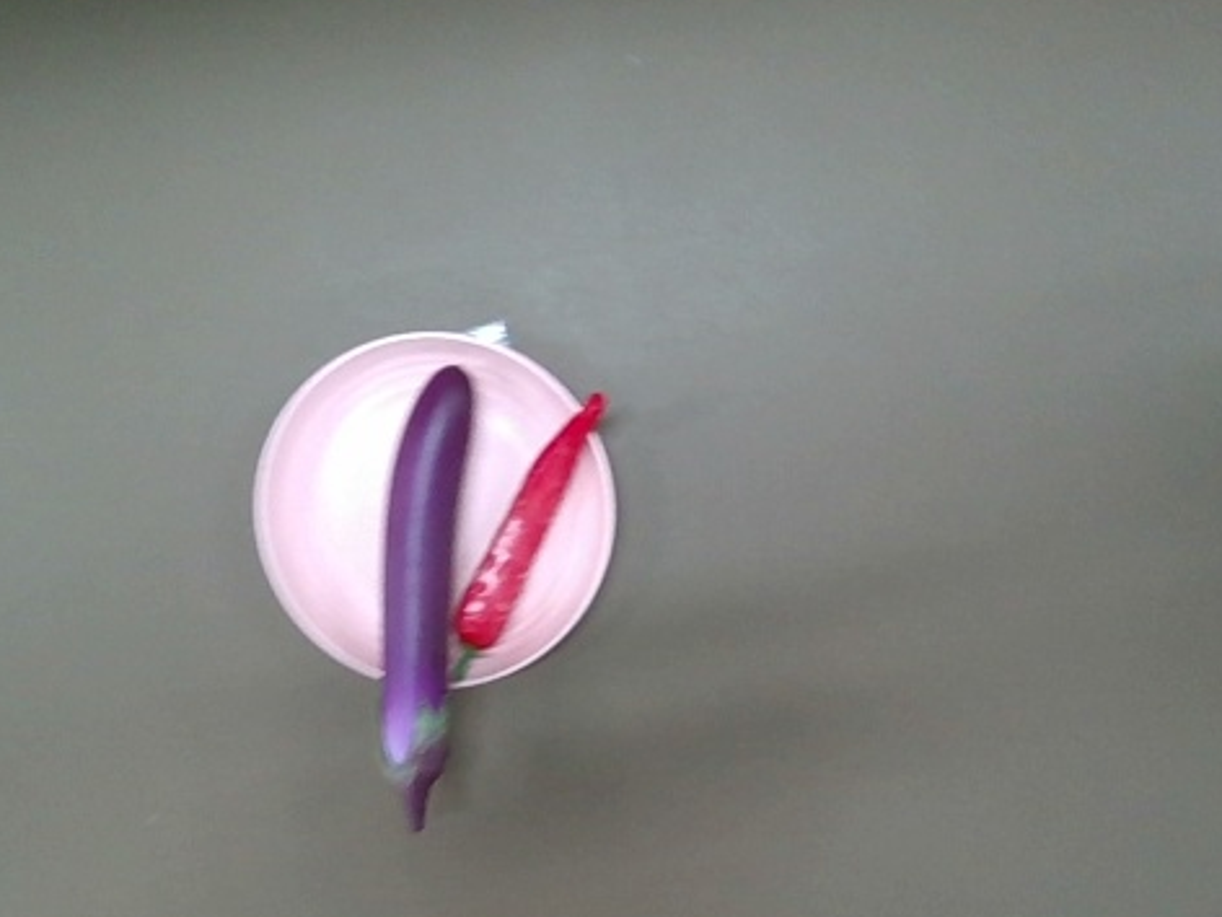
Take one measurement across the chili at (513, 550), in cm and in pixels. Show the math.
Physical span ≈ 14.7 cm
Edges: (469, 648), (578, 407)
Span in pixels = √((578 − 469)² + (648 − 407)²) = 265 px
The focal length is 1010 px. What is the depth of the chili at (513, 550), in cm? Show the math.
Depth = focal length × physical span ÷ span in pixels = 1010 × 14.7 ÷ 265 = 56.0 cm
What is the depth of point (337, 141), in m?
0.55
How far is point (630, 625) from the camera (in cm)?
59.3
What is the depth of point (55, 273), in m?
0.56
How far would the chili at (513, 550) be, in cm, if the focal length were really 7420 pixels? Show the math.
Depth = focal length × physical span ÷ span in pixels = 7420 × 14.7 ÷ 265 = 411.6 cm
